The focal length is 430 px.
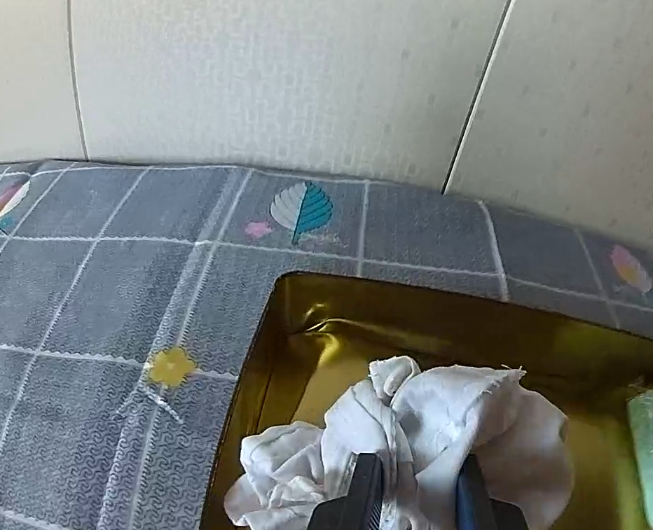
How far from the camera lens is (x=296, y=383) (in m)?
0.232

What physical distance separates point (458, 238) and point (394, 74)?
0.483 ft

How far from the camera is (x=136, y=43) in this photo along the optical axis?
32.3 centimetres

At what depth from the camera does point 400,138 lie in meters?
0.361

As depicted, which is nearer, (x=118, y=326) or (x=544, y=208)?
(x=118, y=326)

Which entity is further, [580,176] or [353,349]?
[580,176]

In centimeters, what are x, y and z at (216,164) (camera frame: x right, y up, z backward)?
(-10.5, 9.7, -39.7)

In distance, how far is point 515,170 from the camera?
0.360 metres

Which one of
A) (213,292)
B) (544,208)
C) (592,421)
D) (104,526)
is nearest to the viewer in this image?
(104,526)

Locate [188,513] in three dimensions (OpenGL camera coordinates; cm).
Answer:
(-7.4, -11.6, -18.0)

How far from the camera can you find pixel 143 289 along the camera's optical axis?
291 mm

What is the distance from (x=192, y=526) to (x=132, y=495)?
0.122ft

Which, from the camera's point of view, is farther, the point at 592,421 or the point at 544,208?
the point at 544,208

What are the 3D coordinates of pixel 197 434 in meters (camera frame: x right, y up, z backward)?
(-0.072, -0.086, -0.213)

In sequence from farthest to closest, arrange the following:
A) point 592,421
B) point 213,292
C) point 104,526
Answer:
point 213,292
point 592,421
point 104,526

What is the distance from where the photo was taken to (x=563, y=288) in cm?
31.8

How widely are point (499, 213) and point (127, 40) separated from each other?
0.380 meters

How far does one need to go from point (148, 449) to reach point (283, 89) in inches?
11.17

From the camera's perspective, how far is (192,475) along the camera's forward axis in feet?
0.640

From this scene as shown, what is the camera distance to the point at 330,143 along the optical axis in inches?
14.67

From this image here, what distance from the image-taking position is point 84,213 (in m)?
0.359

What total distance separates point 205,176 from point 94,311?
0.575ft

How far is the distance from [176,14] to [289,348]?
290mm
